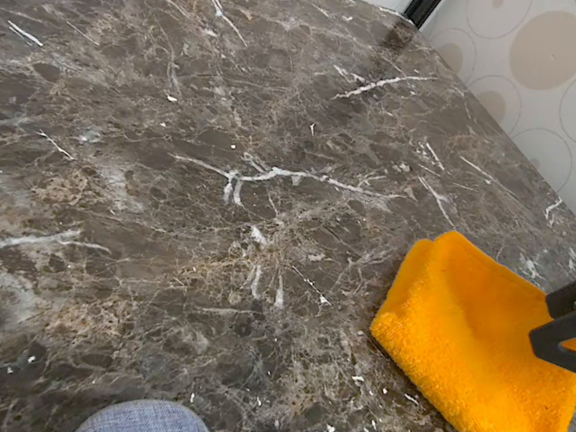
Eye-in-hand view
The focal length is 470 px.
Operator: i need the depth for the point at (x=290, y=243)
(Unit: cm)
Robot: 32.3 centimetres
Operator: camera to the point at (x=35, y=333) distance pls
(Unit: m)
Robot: 0.202 metres
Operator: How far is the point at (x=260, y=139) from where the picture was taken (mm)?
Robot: 377 millimetres
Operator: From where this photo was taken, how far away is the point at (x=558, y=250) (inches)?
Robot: 21.7 inches
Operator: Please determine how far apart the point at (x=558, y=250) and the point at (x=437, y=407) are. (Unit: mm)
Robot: 341 millimetres
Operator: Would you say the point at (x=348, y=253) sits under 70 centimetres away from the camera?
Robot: yes
